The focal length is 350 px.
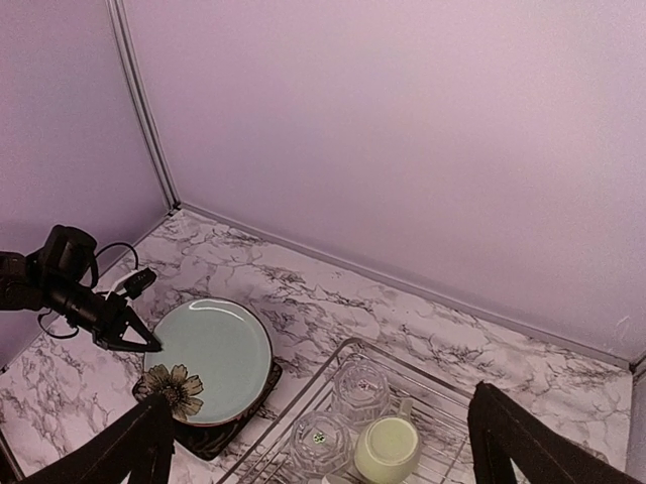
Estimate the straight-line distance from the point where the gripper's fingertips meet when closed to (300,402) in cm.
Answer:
43.8

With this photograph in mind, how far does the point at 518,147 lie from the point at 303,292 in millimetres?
444

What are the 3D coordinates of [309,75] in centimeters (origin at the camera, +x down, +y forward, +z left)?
(-25.4, 49.7, 0.9)

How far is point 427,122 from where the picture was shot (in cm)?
44.7

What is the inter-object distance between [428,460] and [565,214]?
1.295 ft

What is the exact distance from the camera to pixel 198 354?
48.9 cm

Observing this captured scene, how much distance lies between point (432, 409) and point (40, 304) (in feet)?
1.923

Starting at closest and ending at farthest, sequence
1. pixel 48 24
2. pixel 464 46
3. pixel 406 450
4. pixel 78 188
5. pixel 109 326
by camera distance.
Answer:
pixel 406 450 → pixel 464 46 → pixel 109 326 → pixel 48 24 → pixel 78 188

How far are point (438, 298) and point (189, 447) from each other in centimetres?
48.9

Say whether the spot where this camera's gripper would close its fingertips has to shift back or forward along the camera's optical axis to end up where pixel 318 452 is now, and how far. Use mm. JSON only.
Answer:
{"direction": "forward", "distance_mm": 238}

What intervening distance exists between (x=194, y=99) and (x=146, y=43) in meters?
0.188

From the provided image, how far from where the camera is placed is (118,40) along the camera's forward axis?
62.7 centimetres

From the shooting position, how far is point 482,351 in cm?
51.7

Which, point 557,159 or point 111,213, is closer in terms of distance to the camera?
point 557,159

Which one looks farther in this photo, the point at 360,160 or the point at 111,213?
the point at 111,213

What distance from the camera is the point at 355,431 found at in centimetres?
35.0

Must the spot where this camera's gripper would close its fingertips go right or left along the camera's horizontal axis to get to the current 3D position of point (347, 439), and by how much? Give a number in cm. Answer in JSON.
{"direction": "right", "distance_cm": 3.3}

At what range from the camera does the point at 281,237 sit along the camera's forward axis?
30.27 inches

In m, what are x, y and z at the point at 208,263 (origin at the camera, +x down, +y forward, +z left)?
(0.052, 0.726, 0.230)

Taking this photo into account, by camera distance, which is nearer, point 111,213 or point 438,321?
point 438,321

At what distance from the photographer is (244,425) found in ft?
1.486

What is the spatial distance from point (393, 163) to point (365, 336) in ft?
0.937

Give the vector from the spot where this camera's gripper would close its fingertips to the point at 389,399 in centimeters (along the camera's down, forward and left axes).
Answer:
(14.1, 28.7, -8.6)

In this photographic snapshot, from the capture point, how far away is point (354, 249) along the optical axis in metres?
0.679

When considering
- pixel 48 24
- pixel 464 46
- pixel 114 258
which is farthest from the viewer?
pixel 114 258

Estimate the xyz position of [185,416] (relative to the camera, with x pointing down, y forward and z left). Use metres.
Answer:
(0.241, 0.408, 0.176)

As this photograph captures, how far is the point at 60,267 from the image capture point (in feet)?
1.284
